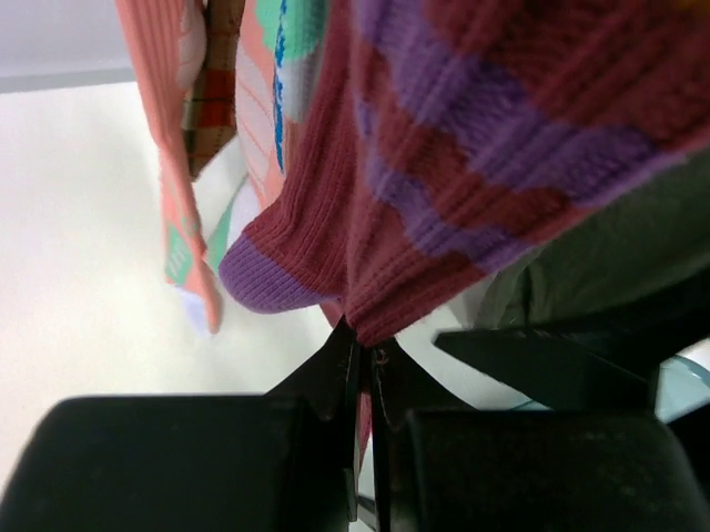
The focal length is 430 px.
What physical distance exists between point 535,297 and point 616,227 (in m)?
0.113

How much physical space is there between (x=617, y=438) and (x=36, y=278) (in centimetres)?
44.0

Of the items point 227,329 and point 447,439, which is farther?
point 227,329

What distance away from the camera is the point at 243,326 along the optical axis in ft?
1.278

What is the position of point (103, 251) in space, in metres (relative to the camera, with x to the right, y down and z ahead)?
(-0.230, -0.014, 0.384)

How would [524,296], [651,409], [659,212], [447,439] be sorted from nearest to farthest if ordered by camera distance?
[447,439] → [651,409] → [659,212] → [524,296]

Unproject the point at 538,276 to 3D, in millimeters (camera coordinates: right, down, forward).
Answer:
(173, 10, 420)

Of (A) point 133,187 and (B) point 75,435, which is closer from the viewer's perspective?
(B) point 75,435

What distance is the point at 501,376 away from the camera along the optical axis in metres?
0.209

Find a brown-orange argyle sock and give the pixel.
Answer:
[217, 78]

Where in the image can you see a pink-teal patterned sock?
(178,222)

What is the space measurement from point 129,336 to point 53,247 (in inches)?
4.16

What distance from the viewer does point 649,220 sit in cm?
31.3

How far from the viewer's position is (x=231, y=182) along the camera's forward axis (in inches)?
17.47

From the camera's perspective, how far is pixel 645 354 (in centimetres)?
16.4

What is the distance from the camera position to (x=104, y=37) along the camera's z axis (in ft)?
1.450

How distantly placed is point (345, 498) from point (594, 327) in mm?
144

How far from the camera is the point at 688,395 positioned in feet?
1.377

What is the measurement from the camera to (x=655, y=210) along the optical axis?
0.307 meters
